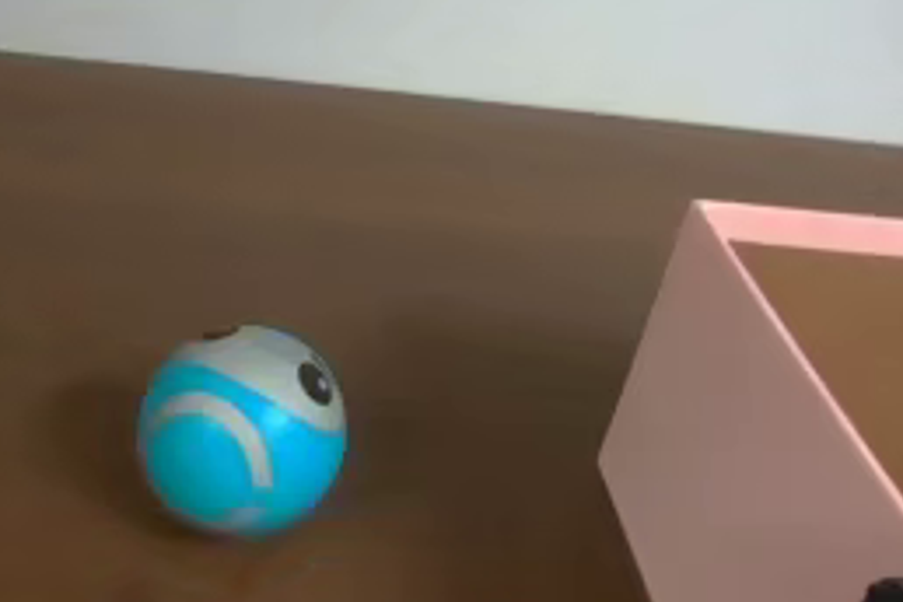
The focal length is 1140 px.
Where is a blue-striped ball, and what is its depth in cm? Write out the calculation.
Location: (239, 428)
Opposite edges: (243, 327), (243, 533)
Size in the image = 533 - 327 = 206 px
Physical size ≈ 5.5 cm
Distance = focal length · physical size / size in the image = 1140 · 5.5 / 206 = 30.4 cm
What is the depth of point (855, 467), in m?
0.243
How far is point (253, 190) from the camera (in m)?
0.511
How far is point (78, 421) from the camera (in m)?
0.362
